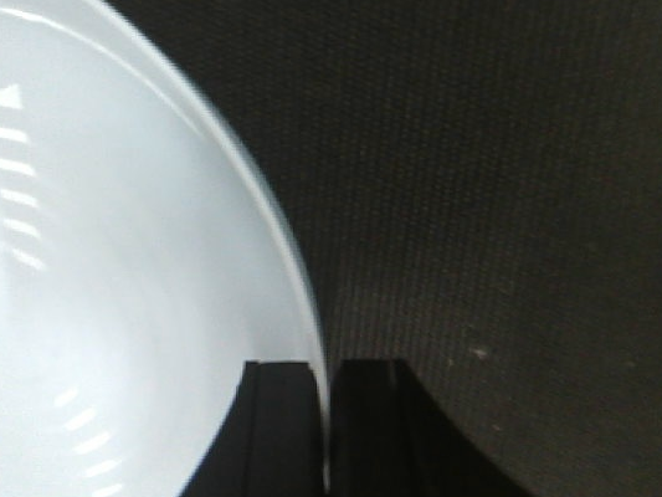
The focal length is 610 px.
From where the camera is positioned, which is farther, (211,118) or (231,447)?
(211,118)

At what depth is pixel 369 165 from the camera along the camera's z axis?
0.141 metres

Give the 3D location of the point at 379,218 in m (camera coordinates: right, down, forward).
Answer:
(0.011, -0.007, 0.144)

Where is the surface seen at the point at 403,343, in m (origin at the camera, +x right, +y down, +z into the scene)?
(0.018, 0.023, 0.152)

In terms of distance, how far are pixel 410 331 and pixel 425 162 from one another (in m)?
0.041

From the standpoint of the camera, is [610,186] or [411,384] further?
[610,186]

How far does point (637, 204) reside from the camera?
13.8cm

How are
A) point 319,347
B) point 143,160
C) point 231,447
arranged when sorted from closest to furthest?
point 231,447
point 143,160
point 319,347

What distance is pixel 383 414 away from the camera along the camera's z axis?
9.4 cm

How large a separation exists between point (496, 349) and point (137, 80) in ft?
0.338

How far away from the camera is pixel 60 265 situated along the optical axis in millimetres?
141

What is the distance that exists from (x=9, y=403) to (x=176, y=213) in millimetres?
63

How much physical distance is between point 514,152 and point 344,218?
41 millimetres

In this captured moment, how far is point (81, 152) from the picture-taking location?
0.134 m

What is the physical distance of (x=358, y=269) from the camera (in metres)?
0.148

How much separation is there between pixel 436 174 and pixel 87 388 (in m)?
0.096

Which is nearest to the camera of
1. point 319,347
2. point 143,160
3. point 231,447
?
point 231,447

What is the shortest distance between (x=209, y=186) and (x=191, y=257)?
16 mm

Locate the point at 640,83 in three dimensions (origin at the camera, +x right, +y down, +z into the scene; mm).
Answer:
(65, -35, 131)

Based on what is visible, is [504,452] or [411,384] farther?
[504,452]

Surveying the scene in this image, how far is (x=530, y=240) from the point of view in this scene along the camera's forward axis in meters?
0.143

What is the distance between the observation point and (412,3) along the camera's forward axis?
13.1cm

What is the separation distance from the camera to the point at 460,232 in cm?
14.4
